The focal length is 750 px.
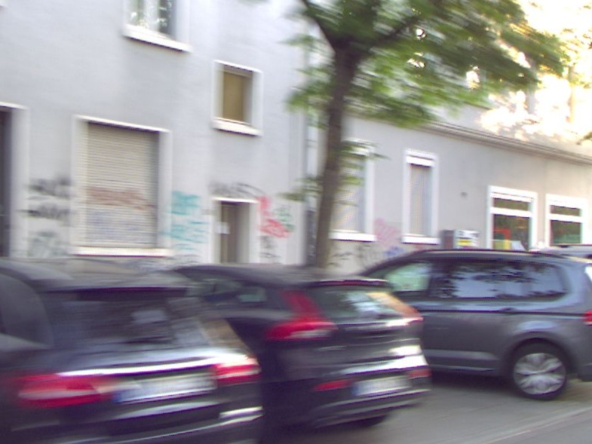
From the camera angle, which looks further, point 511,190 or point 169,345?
point 511,190

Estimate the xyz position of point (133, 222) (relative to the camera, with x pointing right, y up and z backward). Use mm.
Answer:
(-2736, 2, -12319)

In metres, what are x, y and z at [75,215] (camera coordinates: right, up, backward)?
(-3.43, 0.11, -11.29)

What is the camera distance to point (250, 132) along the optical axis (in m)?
14.2

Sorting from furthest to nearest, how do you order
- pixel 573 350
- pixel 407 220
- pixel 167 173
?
pixel 407 220 → pixel 167 173 → pixel 573 350

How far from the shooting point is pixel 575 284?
29.0 feet

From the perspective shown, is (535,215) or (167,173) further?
(535,215)

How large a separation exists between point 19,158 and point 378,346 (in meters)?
6.87

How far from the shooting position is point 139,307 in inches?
172

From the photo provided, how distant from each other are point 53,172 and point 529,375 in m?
7.09

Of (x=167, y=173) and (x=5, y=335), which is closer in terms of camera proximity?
(x=5, y=335)

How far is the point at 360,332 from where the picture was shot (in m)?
5.93

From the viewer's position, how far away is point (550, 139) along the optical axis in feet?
76.6

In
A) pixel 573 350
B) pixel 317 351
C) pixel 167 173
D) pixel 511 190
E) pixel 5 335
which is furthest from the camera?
pixel 511 190

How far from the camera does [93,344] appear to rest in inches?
159

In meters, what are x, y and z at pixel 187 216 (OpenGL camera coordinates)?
(-1.93, 0.09, -13.04)

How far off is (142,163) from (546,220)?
47.6ft

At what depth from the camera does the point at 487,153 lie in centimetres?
2066

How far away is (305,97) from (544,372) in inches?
186

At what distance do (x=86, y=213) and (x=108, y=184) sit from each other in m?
0.64

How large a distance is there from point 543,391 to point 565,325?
2.59 feet

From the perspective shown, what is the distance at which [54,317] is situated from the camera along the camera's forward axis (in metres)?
3.98

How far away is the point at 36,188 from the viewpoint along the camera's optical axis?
10.8 meters
